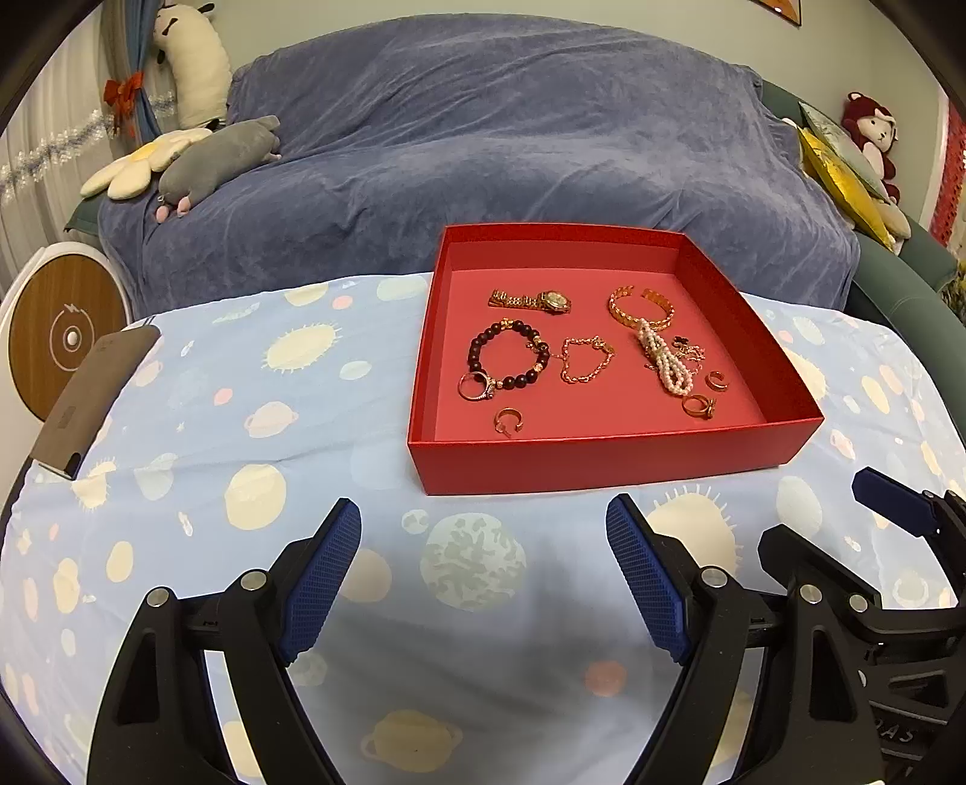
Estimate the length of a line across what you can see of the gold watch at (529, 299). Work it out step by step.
Physical size ≈ 6.6 cm
Edges: (490, 294), (570, 305)
Apparent size = √((570 − 490)² + (305 − 294)²) = 81 px
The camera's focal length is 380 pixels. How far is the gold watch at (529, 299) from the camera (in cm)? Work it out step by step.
Distance = focal length × physical size / apparent size = 380 × 6.6 / 81 = 31.0 cm
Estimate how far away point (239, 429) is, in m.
0.225
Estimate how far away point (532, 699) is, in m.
0.127
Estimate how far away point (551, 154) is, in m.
0.678
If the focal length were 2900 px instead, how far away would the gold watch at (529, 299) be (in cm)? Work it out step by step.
Distance = focal length × physical size / apparent size = 2900 × 6.6 / 81 = 236.3 cm
